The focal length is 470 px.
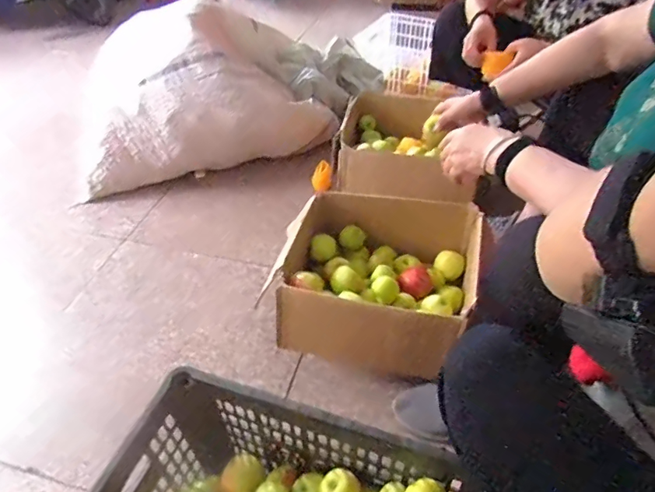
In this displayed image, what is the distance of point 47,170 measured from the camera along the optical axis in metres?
1.430

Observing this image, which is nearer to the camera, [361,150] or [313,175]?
[361,150]

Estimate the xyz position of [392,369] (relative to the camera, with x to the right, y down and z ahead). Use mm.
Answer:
(127, 241, 915)

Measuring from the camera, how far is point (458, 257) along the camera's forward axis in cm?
111.6

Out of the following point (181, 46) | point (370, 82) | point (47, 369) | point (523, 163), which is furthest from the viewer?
point (370, 82)

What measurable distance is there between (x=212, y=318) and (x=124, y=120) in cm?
77.7

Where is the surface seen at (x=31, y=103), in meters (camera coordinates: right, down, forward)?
(-1.411, -0.680, 2.227)

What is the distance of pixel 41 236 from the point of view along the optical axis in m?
1.380

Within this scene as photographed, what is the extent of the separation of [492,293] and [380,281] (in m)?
0.263

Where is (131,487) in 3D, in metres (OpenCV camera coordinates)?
(-0.264, 0.325, 0.629)

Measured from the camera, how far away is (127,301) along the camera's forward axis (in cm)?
106.4

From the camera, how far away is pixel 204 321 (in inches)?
39.44

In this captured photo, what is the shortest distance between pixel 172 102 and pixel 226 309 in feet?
2.371

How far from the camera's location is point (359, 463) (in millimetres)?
656

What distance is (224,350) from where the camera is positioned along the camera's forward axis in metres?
0.970

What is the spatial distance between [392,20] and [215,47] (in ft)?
3.595

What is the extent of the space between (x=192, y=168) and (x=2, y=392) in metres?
0.782

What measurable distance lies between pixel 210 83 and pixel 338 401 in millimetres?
949

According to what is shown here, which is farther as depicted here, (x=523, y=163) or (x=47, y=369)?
(x=47, y=369)

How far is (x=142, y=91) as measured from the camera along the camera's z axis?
55.88 inches

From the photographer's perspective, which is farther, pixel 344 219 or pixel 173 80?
pixel 173 80

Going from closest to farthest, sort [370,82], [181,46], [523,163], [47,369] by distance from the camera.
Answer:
[523,163]
[47,369]
[181,46]
[370,82]

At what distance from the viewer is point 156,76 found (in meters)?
1.408
